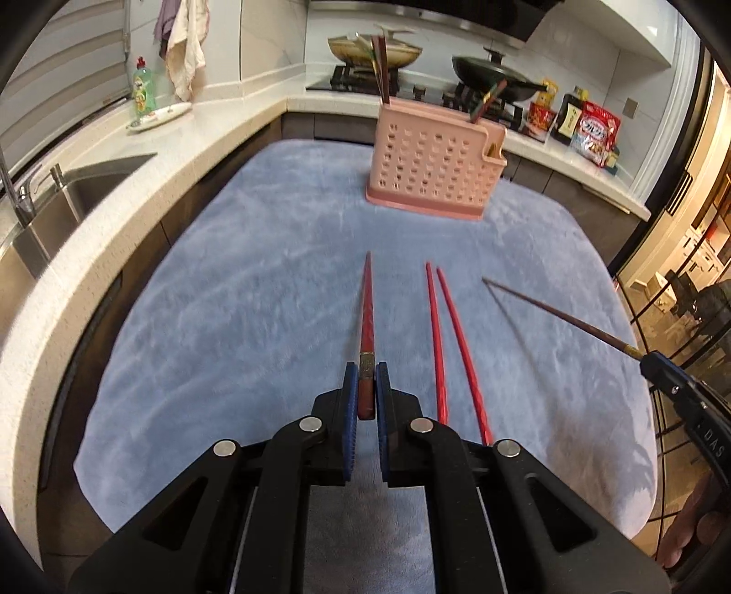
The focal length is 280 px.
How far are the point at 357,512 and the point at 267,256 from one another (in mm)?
266

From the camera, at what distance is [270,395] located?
207 mm

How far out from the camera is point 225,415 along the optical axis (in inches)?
7.47

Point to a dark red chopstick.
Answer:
(367, 315)

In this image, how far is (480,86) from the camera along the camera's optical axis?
26.56 inches

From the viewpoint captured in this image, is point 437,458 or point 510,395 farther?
point 510,395

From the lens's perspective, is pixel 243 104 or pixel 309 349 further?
pixel 243 104

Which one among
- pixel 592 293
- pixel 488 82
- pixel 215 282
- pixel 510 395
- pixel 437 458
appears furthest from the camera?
pixel 488 82

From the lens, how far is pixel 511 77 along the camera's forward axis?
569 mm

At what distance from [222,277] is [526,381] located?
336mm

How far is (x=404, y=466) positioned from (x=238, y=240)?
315 millimetres

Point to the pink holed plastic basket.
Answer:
[434, 169]

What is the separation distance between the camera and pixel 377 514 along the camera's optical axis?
6.36 inches

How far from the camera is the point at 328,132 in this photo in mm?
680

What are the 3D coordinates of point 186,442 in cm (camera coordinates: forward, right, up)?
(16.9, -14.4, -11.7)

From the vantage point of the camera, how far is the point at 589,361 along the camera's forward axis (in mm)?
266

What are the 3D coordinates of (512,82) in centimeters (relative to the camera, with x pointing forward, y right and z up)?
(58.2, 44.4, 65.3)

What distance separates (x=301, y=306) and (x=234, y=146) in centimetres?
38.9

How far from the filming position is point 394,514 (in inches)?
6.40
